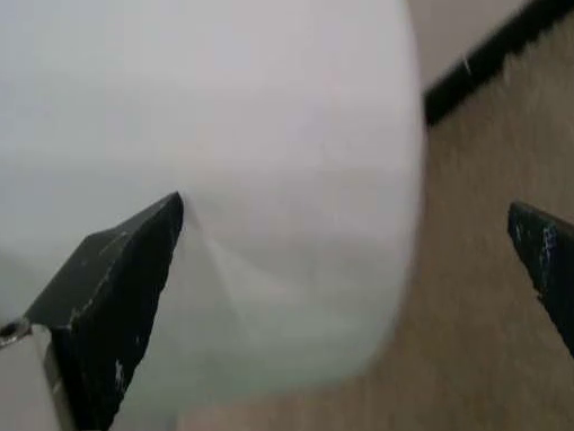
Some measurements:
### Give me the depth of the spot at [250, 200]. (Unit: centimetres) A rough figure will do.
roughly 14 centimetres

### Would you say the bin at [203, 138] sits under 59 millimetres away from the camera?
no

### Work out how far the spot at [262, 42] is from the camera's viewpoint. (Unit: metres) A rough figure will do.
roughly 0.14 metres

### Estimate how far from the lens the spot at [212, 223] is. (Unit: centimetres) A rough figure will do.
roughly 13 centimetres

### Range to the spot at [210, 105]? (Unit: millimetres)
roughly 131 millimetres

